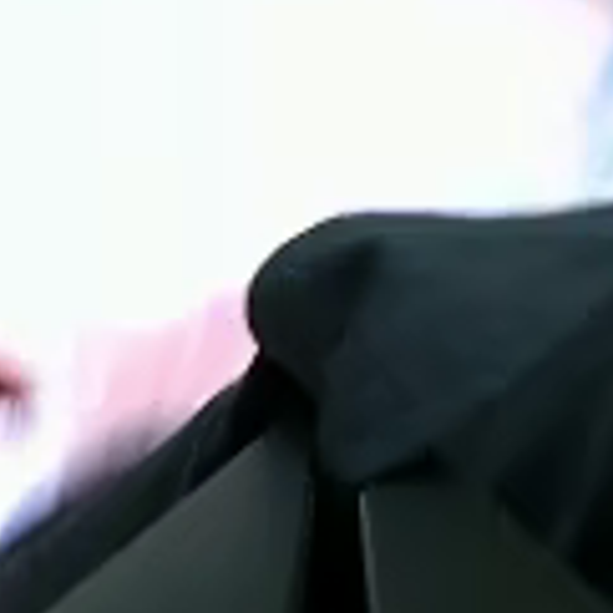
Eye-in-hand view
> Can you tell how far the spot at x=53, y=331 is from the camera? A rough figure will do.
78cm
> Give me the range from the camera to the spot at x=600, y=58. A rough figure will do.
109cm
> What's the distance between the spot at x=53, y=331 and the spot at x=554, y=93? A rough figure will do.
50cm
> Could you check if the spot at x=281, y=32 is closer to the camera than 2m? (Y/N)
Y
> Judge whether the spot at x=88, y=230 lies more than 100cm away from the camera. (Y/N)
N
